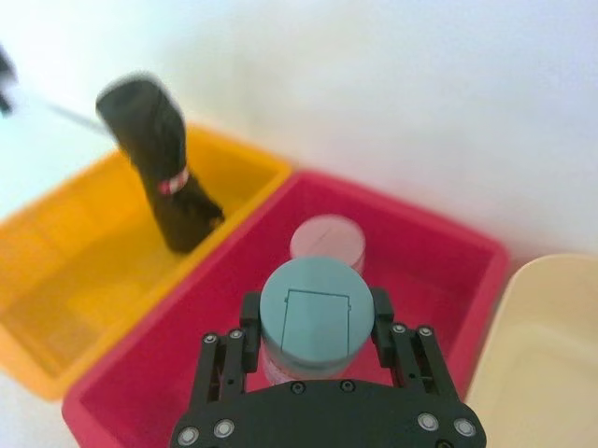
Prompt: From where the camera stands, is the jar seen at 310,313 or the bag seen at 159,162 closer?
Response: It's the jar.

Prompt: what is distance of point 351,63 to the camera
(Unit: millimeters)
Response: Roughly 252mm from the viewpoint.

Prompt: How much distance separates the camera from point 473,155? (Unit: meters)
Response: I'd estimate 0.25m.

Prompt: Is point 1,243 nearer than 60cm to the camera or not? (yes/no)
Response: yes

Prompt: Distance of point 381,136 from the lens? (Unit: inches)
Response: Point 381,136 sits about 11in away.

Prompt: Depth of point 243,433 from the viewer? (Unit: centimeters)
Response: The camera is 9cm from point 243,433.

